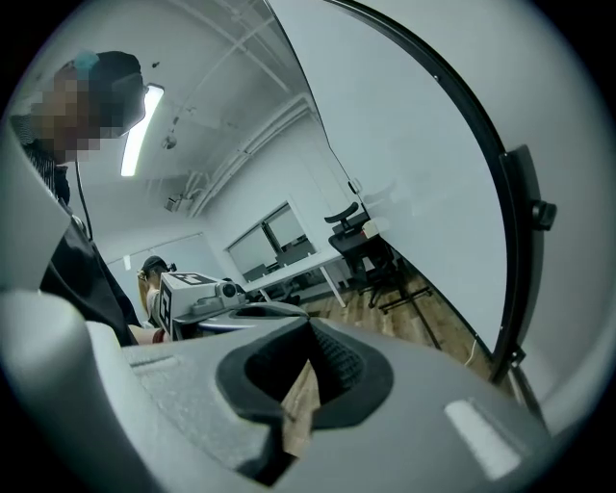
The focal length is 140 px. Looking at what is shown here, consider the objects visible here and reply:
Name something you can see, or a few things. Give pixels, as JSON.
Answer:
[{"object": "ceiling strip light", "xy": [140, 130]}]

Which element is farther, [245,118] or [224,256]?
[224,256]

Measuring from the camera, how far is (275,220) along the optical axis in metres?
2.832

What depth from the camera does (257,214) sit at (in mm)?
2818

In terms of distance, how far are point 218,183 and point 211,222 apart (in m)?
1.307

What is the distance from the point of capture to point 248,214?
2879 mm

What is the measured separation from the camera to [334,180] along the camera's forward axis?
220.3 centimetres

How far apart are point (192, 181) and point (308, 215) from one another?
8.310 ft

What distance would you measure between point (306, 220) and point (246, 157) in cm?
152.0

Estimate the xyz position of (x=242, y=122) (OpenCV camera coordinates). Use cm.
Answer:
(-116.0, -212.4, 192.1)

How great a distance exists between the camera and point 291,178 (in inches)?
94.74

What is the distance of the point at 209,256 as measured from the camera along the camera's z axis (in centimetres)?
310.1

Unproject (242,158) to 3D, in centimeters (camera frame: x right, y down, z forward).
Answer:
(-115.3, -150.3, 213.6)

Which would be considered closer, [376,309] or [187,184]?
[376,309]

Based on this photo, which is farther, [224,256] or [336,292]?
[224,256]

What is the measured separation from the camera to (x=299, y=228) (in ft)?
8.901

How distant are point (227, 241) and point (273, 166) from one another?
6.836 ft

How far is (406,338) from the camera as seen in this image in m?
1.020
